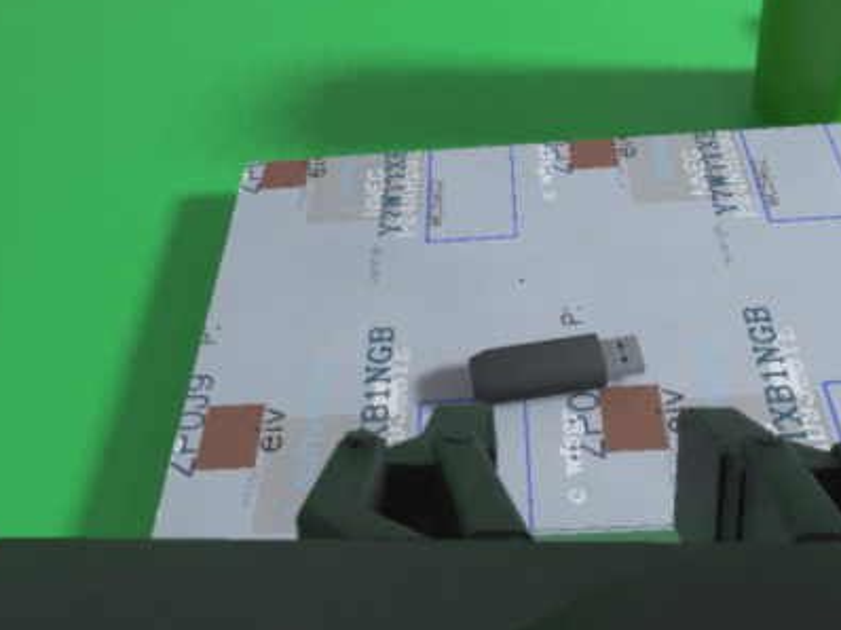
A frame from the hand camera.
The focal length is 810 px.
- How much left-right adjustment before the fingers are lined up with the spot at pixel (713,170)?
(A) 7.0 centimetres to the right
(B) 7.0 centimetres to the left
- (A)
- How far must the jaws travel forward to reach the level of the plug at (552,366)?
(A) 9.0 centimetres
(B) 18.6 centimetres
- (A)
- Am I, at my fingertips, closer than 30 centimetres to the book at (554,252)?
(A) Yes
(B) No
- (A)
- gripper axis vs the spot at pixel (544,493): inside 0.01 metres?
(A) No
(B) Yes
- (A)
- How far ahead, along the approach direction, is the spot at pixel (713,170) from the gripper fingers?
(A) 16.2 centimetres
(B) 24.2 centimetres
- (A)
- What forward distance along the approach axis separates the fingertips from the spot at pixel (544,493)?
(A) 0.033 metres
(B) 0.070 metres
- (B)
